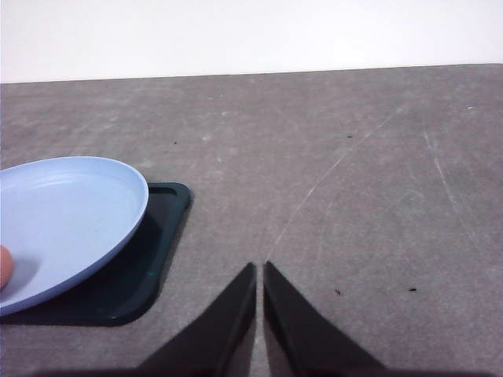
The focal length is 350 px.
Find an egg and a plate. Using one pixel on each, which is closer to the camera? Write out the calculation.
Egg: at (5, 258), depth: about 25.2 cm
Plate: at (72, 210), depth: about 33.3 cm
Compare the depths: 25.2 < 33.3
Closer to the camera: egg
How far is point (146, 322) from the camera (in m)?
0.240
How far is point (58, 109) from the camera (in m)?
0.572
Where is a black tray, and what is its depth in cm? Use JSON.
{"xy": [121, 290], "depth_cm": 25.7}
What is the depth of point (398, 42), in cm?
64.9
